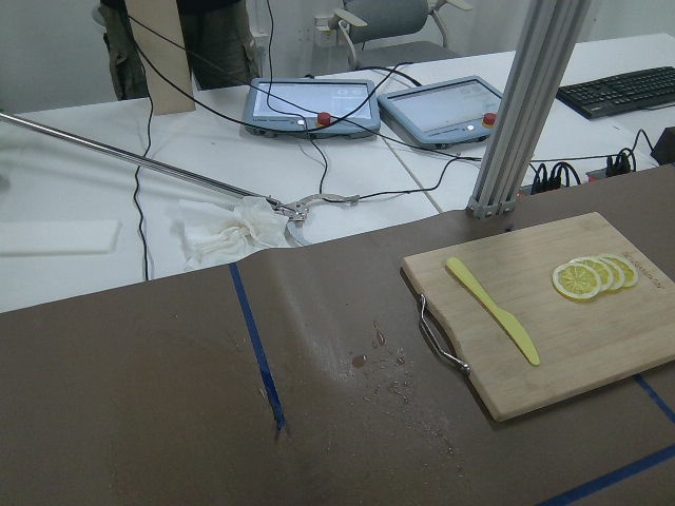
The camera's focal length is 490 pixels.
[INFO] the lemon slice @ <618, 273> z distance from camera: 64.1cm
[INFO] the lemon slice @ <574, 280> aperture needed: 6.0cm
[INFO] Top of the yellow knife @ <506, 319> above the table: 2.3cm
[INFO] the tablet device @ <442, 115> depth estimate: 111.0cm
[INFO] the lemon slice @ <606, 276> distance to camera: 63.2cm
